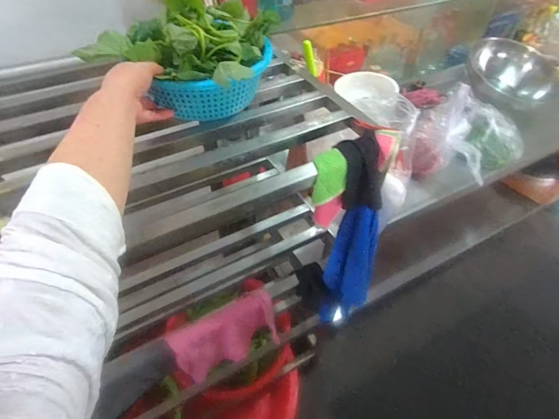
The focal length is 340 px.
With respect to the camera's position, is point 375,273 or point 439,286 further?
point 439,286

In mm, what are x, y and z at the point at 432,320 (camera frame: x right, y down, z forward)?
(787, 575, 1735)

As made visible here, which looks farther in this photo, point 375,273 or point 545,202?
point 545,202

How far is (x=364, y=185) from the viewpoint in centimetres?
53.2

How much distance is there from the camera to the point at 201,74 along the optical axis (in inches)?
19.17

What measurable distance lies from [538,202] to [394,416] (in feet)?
4.66

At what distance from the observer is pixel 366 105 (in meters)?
0.91

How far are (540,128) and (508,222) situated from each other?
0.64 m

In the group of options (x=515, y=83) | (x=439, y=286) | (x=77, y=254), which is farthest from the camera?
(x=439, y=286)

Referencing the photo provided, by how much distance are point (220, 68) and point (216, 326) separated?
482mm

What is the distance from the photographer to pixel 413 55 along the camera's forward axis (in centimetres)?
161.5

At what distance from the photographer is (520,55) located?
127.9cm

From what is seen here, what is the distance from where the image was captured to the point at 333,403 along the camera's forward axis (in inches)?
52.82

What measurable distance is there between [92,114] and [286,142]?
0.957ft

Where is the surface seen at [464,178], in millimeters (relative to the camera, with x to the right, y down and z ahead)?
(594, -100, 1081)

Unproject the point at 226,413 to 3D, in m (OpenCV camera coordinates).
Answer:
(-0.196, 0.759, 1.249)

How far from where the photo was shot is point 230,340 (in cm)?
71.1

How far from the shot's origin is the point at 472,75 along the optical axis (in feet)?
4.26

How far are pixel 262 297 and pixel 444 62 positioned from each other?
5.459ft

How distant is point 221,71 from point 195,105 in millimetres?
74

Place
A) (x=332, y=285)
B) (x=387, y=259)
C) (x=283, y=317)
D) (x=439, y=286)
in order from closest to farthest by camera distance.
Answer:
1. (x=332, y=285)
2. (x=283, y=317)
3. (x=387, y=259)
4. (x=439, y=286)

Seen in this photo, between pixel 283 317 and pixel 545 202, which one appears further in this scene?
pixel 545 202

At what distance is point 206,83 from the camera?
493 mm
